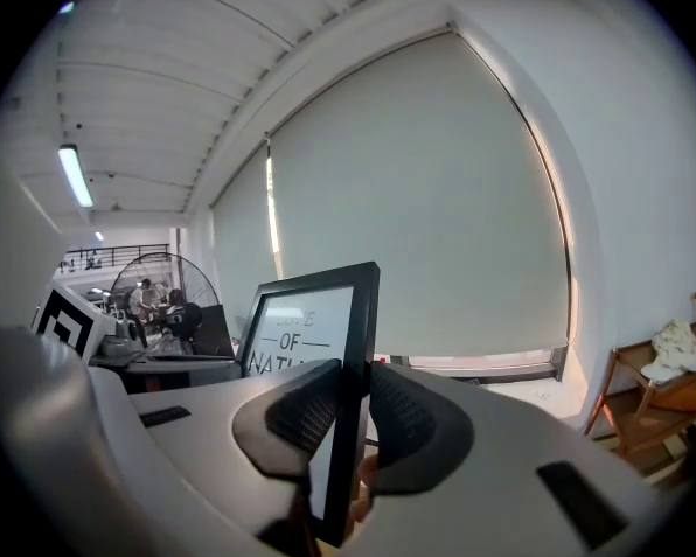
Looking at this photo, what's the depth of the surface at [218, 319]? The depth of the surface at [218, 319] is 1723 millimeters.
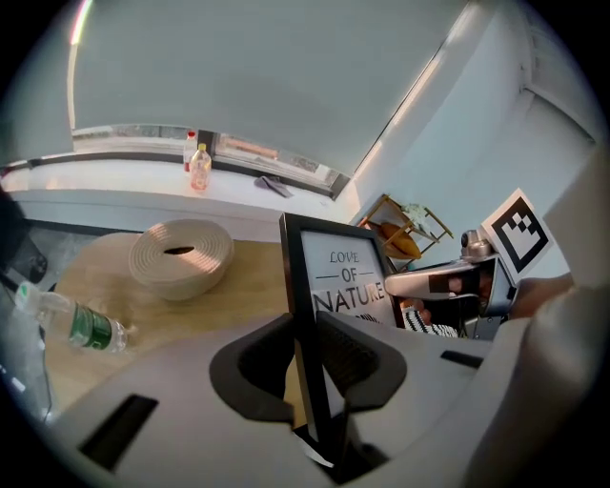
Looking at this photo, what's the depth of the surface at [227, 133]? The depth of the surface at [227, 133] is 581 millimeters.
